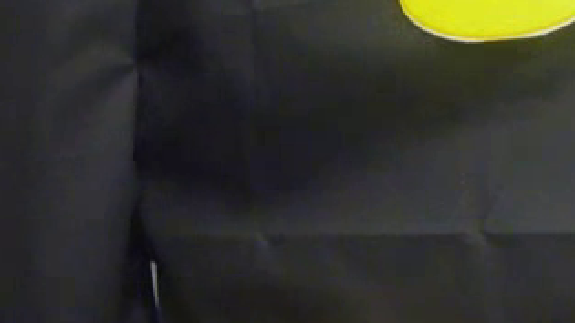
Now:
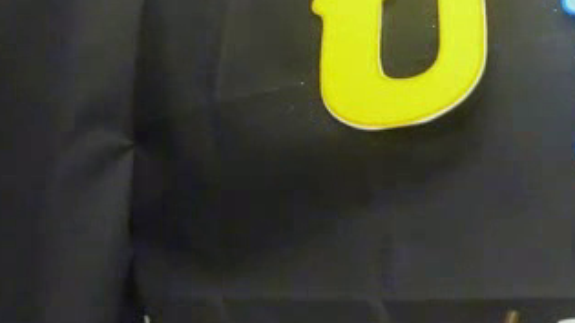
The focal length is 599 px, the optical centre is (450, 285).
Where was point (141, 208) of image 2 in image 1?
[151, 136]
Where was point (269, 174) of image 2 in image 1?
[329, 91]
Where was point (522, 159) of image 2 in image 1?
out of view
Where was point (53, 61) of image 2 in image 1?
out of view
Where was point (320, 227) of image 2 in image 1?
[401, 151]
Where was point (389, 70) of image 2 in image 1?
out of view
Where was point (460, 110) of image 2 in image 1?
out of view
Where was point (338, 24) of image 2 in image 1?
out of view
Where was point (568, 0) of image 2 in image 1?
out of view
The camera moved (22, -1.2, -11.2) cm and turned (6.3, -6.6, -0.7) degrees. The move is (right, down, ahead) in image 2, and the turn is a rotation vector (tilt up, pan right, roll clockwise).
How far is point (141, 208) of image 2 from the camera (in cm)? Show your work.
Match in image 1: (151, 136)
Lens distortion: too large to triangulate
Depth by eye ≈ 104.4 cm
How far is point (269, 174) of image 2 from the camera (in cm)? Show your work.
Match in image 1: (329, 91)
Lens distortion: too large to triangulate
Depth by eye ≈ 91.2 cm
